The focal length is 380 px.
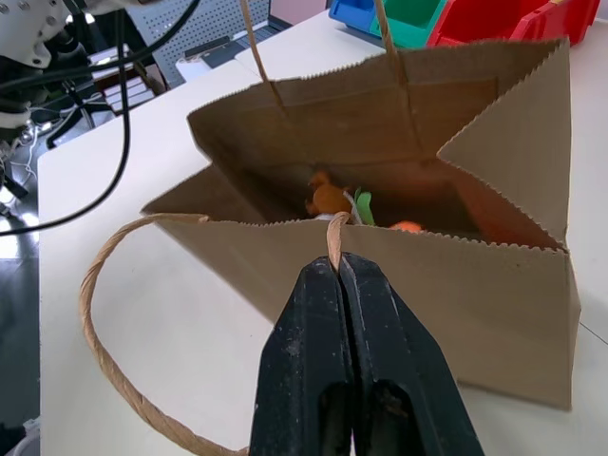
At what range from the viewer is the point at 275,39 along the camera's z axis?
67.9 cm

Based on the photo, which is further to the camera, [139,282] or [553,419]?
[139,282]

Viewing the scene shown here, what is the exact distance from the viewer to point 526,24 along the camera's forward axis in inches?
15.40

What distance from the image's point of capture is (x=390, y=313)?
0.227ft

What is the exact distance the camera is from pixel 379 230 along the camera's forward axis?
0.127m

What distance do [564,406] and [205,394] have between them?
23.9 centimetres

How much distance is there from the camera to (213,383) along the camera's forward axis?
29.0 cm

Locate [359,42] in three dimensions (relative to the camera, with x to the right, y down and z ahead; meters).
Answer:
(0.098, -0.300, 0.599)

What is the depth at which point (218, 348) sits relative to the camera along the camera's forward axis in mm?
308

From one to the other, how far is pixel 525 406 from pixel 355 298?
0.219 meters

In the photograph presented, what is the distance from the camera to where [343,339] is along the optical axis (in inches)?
2.50

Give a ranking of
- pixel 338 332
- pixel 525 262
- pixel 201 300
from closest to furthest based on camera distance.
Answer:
pixel 338 332, pixel 525 262, pixel 201 300

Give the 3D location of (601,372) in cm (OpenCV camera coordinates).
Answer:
(18.6, 8.9, 22.8)

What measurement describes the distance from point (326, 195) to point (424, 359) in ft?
0.747

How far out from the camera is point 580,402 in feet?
0.724

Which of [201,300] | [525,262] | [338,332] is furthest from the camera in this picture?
[201,300]

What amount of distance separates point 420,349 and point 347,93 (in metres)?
0.193

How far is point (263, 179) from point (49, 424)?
0.269m

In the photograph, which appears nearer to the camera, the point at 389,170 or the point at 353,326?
the point at 353,326

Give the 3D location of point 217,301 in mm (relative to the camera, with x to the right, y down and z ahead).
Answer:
(-73, 66, 336)

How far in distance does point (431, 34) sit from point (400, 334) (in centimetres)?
51.8

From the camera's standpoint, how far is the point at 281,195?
32.0 cm

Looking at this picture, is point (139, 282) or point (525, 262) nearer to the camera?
point (525, 262)
